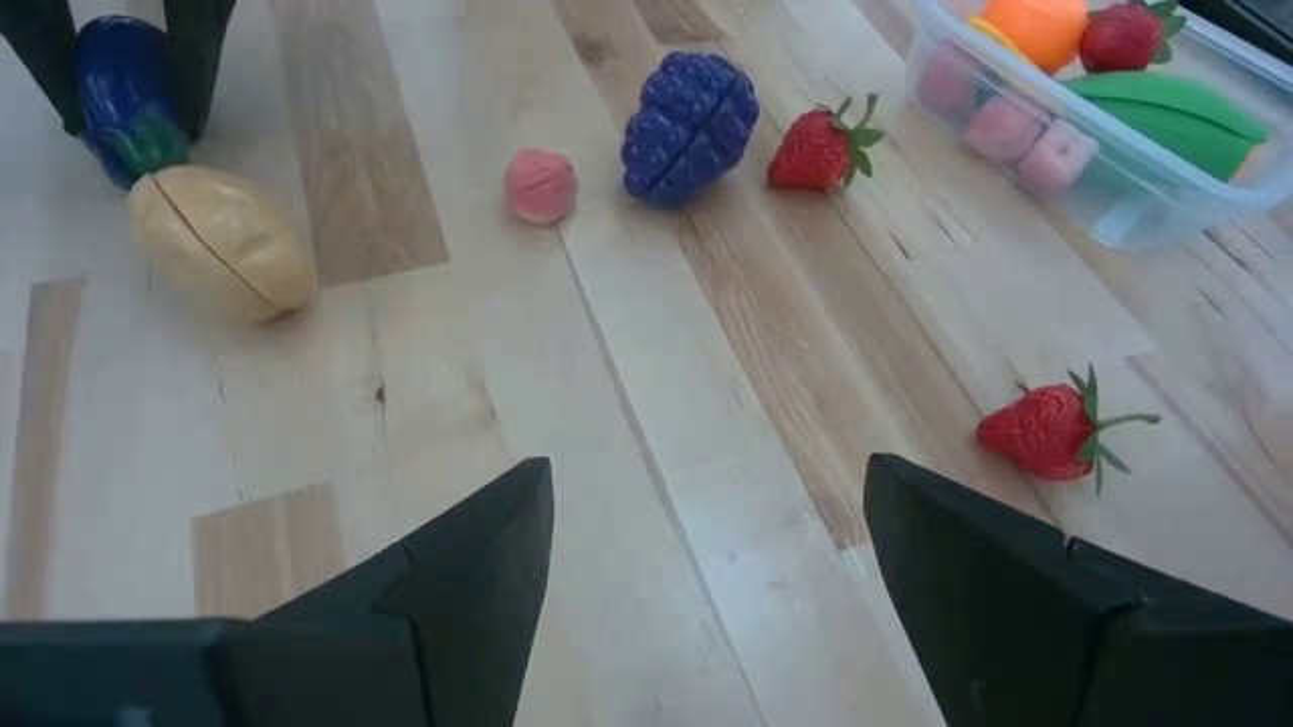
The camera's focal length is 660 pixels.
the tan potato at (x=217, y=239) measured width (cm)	3.7
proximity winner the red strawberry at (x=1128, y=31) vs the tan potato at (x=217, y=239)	tan potato
